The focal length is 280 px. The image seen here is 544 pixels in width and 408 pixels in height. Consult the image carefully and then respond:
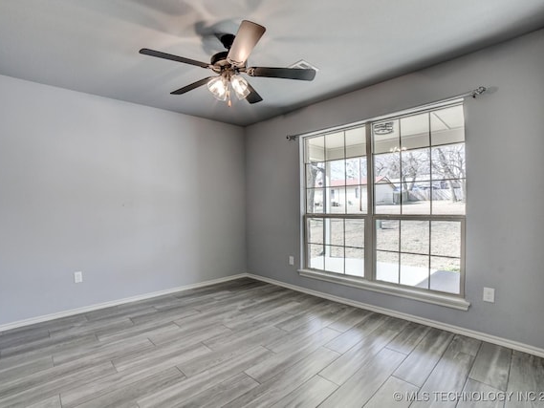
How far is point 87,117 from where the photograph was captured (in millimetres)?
3252

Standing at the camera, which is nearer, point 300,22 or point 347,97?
point 300,22

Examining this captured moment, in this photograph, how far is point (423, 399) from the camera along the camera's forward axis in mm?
1803

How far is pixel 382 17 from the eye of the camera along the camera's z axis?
2.07 meters

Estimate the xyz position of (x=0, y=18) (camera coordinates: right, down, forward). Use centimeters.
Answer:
(-192, -131, 193)

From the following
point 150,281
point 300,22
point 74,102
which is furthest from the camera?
point 150,281

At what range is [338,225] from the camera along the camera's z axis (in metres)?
3.73

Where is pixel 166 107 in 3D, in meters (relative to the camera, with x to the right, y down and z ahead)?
(-1.44, -1.31, 3.80)

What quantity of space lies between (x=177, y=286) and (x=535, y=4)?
4507 millimetres

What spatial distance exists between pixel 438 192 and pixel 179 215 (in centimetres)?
324

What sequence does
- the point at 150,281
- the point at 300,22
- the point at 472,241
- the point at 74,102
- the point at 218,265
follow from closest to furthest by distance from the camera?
the point at 300,22
the point at 472,241
the point at 74,102
the point at 150,281
the point at 218,265

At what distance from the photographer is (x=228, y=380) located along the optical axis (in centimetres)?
198

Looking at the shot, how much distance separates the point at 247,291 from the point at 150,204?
70.5 inches

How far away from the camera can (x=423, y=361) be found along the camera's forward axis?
2.23m

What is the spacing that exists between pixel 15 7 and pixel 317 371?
3277mm

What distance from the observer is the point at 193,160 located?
4224 mm

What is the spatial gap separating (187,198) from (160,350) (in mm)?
2244

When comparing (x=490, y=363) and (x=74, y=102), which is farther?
(x=74, y=102)

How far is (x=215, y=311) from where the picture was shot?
10.7 feet

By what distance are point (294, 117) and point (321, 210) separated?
1.38 m

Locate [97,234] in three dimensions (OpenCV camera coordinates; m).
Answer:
(-2.11, 0.37, 3.32)

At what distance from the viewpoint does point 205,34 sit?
2.20 m

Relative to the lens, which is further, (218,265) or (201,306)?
(218,265)
